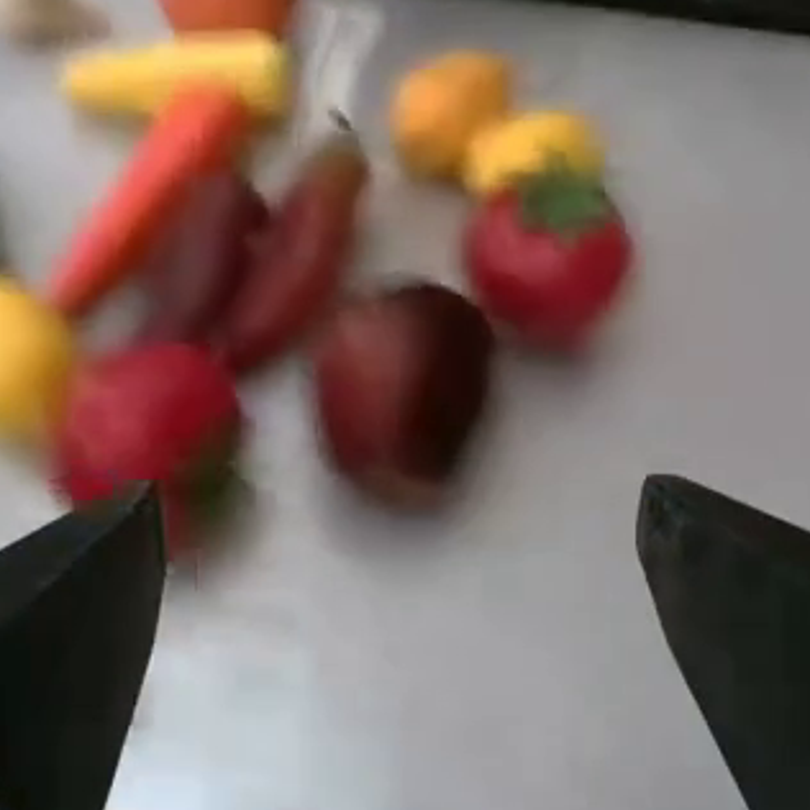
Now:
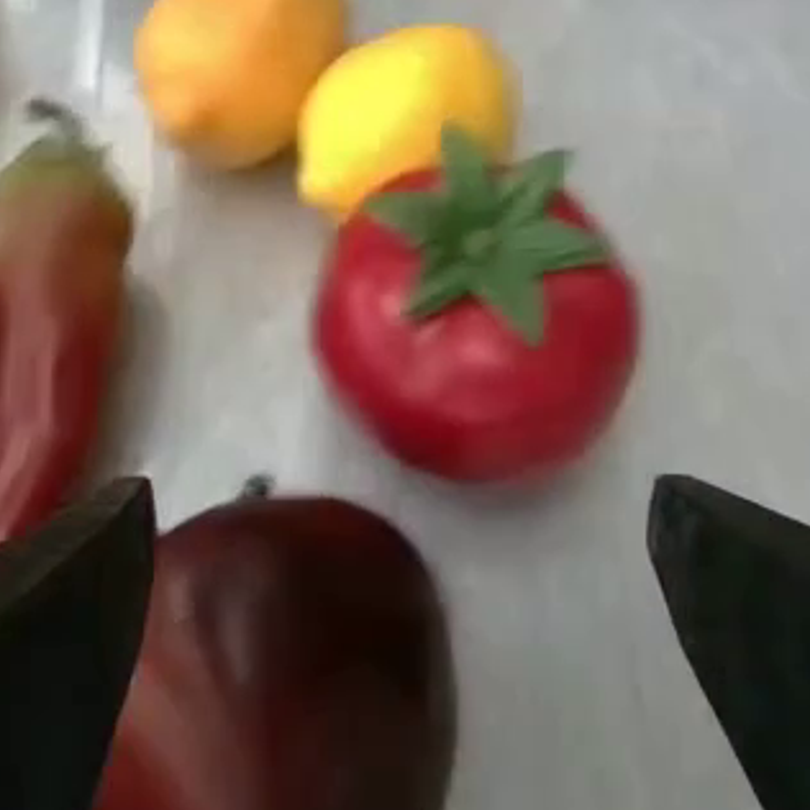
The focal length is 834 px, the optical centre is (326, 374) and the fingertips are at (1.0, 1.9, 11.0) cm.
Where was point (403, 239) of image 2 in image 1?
[518, 197]
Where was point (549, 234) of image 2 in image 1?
[590, 205]
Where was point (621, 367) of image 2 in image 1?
[620, 274]
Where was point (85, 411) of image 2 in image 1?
[332, 265]
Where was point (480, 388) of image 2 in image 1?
[541, 271]
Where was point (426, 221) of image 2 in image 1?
[530, 191]
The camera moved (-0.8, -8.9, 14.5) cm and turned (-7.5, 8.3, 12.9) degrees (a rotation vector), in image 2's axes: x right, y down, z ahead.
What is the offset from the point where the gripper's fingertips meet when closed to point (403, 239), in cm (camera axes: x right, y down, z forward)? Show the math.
In image 1: (518, 197)
Lens distortion: small
Without the rotation = (518, 197) rotated by (7.5, -8.3, -12.9) degrees = (343, 58)
Disparity in y = 58 − 239 = -181 px
Pixels from centre = 58 − 374 = -316 px
Depth = (focal length × move down − pixels from centre × move ahead) ÷ disparity = (834 × (-8.9) − (-316) × 14.5) ÷ (-181) = (-7422.6 − (-4582)) ÷ (-181) = -2840.6 ÷ (-181) = 15.7 cm
Right of the camera = (x − centre x) × depth ÷ focal length = (403 − 326) × 15.7 ÷ 834 = 1.4 cm
Down from the camera = (y − centre y) × depth ÷ focal length = (239 − 374) × 15.7 ÷ 834 = -2.5 cm
Offset = (right, down, depth) − fingertips = (1.4, -2.5, 15.7) − (1.0, 1.9, 11.0) = (0.4, -4.4, 4.7) cm
Between the fingers? no
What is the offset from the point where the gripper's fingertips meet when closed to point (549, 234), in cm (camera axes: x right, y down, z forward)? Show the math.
In image 1: (590, 205)
Lens distortion: small
Without the rotation = (590, 205) rotated by (7.5, -8.3, -12.9) degrees = (414, 53)
Disparity in y = 53 − 234 = -181 px
Pixels from centre = 53 − 374 = -321 px
Depth = (focal length × move down − pixels from centre × move ahead) ÷ disparity = (834 × (-8.9) − (-321) × 14.5) ÷ (-181) = (-7422.6 − (-4654.5)) ÷ (-181) = -2768.1 ÷ (-181) = 15.3 cm
Right of the camera = (x − centre x) × depth ÷ focal length = (549 − 326) × 15.3 ÷ 834 = 4.1 cm
Down from the camera = (y − centre y) × depth ÷ focal length = (234 − 374) × 15.3 ÷ 834 = -2.6 cm
Offset = (right, down, depth) − fingertips = (4.1, -2.6, 15.3) − (1.0, 1.9, 11.0) = (3.1, -4.5, 4.3) cm
Between the fingers? no
